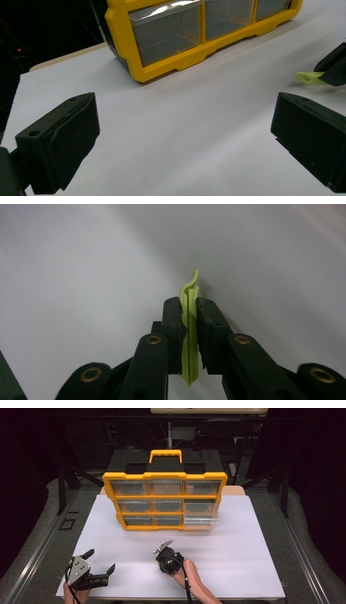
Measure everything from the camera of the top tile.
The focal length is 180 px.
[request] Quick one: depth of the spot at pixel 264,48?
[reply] 32.8 cm.
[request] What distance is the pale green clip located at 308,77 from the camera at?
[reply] It's about 21.4 cm away.
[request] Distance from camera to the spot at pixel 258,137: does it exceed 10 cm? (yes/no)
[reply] Yes
